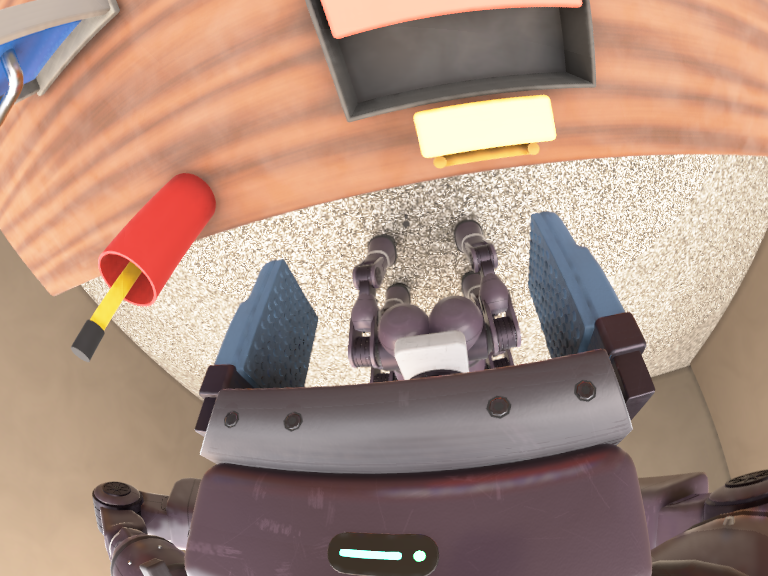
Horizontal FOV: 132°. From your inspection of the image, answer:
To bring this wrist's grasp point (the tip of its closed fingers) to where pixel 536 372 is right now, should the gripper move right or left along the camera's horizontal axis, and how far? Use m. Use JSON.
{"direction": "right", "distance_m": 0.020}

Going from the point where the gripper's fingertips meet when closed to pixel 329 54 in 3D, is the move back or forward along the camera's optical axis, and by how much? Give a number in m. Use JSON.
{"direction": "forward", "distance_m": 0.062}

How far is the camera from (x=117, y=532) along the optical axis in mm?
279

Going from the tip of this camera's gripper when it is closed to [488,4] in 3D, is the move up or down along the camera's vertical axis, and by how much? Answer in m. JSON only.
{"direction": "up", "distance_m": 0.176}

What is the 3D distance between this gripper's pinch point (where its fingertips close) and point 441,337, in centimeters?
71.3

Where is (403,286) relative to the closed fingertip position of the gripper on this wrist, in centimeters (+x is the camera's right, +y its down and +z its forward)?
(7.3, 0.0, 129.2)

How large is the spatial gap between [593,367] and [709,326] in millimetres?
2914

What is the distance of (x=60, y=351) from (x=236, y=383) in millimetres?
2436

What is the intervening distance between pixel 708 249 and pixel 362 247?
186.8 centimetres

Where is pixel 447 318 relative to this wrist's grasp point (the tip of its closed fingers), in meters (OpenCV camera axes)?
(0.153, 0.085, 0.717)

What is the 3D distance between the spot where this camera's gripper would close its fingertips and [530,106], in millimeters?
160

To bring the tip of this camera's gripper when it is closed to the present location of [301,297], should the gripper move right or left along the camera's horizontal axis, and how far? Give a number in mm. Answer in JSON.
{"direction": "left", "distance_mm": 46}

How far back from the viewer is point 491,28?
0.206 m

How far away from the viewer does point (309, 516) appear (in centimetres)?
5.0

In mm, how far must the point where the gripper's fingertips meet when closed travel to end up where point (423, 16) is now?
172

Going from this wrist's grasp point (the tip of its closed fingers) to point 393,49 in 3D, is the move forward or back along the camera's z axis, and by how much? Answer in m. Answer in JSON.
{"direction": "forward", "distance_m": 0.096}

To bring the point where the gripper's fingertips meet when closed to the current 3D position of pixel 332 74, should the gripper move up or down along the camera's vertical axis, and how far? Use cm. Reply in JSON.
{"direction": "up", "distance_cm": 14.7}

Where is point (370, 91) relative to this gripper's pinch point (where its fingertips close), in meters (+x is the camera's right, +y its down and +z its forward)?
(-0.023, -0.165, 0.124)

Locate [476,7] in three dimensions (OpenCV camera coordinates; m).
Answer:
(0.059, -0.180, 0.154)

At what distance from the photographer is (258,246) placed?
136.4cm
